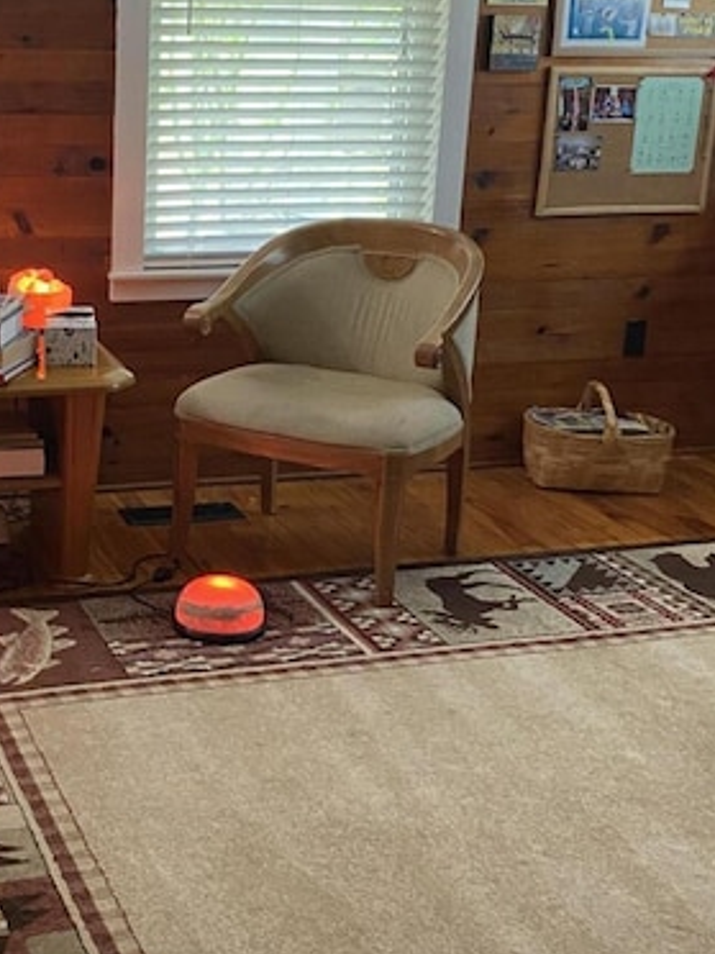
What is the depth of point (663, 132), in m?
4.969
